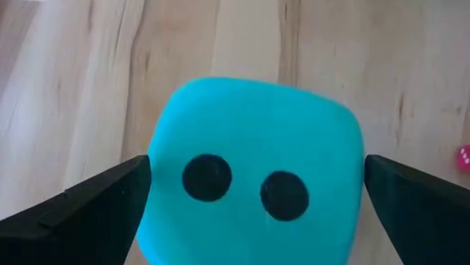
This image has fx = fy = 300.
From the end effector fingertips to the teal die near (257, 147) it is 0.7 centimetres.
